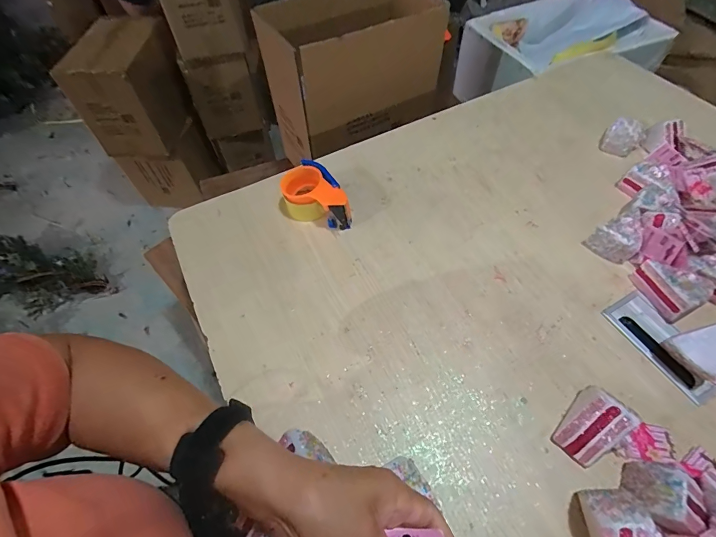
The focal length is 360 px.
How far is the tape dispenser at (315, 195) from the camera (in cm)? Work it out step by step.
Edges: (281, 194), (346, 194)
Real span ≈ 11.6 cm
Span in the image = 346 - 281 = 65 px
Distance from the camera = focal length · real span / span in the image = 360 · 11.6 / 65 = 64.2 cm
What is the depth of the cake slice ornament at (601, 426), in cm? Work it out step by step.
Edges: (615, 398), (568, 456)
Real span ≈ 9.2 cm
Span in the image = √((615 - 568)² + (456 - 398)²) = 75 px
Distance from the camera = focal length · real span / span in the image = 360 · 9.2 / 75 = 44.2 cm
